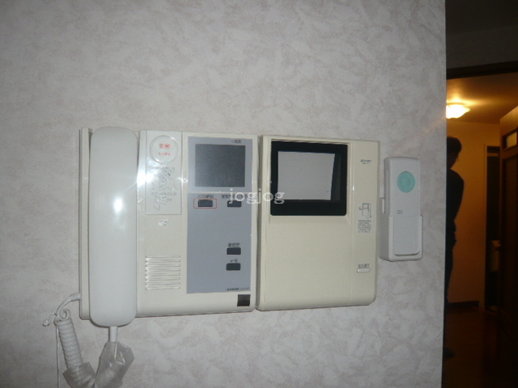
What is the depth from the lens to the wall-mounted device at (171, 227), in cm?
48.6
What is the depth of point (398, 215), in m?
0.542
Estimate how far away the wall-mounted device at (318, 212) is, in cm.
54.5
